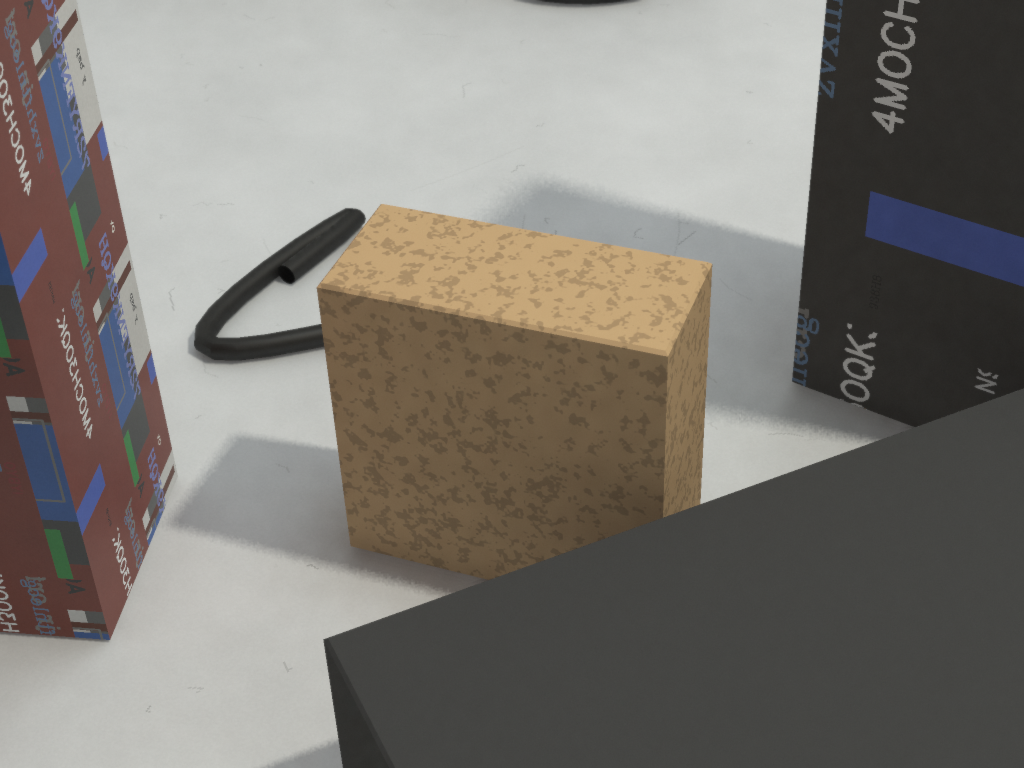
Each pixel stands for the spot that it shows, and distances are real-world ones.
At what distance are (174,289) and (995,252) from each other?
0.241 m

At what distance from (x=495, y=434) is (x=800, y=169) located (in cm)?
21.3

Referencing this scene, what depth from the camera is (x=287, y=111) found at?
23.20 inches

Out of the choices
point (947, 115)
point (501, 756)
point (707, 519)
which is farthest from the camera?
point (947, 115)

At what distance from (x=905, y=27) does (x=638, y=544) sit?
0.442 feet

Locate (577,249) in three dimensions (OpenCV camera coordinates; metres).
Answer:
(0.015, -0.030, 0.376)

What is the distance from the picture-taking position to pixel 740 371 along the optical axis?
0.469 meters

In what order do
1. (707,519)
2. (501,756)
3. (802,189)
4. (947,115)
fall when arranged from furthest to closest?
1. (802,189)
2. (947,115)
3. (707,519)
4. (501,756)

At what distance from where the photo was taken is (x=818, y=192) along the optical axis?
42.4 cm

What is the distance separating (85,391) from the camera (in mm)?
374

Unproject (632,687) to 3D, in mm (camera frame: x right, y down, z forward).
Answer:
(23, 57, 320)

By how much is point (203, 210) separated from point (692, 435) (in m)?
0.218

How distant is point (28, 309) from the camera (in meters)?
0.341

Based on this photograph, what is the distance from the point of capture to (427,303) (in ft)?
1.189

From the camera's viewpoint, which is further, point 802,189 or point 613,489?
point 802,189

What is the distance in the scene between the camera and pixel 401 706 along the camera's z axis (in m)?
0.318

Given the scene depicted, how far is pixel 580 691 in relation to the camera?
32.0cm

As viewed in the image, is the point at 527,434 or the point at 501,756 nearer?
the point at 501,756

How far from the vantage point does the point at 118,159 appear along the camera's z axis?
56.8 cm

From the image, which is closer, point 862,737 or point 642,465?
point 862,737

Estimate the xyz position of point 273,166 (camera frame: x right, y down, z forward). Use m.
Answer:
(-0.079, -0.072, 0.561)

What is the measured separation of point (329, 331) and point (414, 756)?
0.107 metres

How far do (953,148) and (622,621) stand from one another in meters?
0.144
